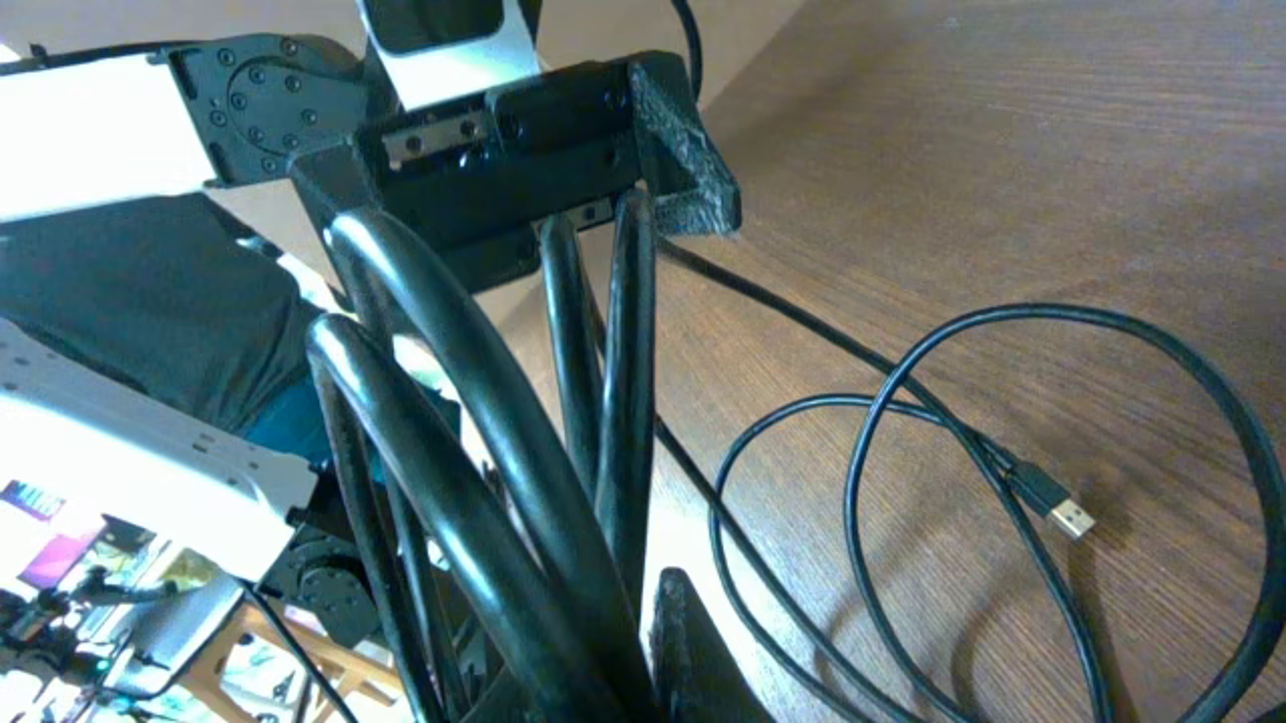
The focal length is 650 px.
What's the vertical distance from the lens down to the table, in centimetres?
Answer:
The camera is at 25.9 centimeters.
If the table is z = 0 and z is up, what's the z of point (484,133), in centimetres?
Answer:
Its height is 24.0 centimeters.
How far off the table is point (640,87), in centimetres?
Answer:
It's 21.3 centimeters up.
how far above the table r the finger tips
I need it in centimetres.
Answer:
I'd estimate 19.6 centimeters.
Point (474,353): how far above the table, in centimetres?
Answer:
Its height is 23.8 centimeters.
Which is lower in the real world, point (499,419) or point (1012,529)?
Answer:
It's point (1012,529).
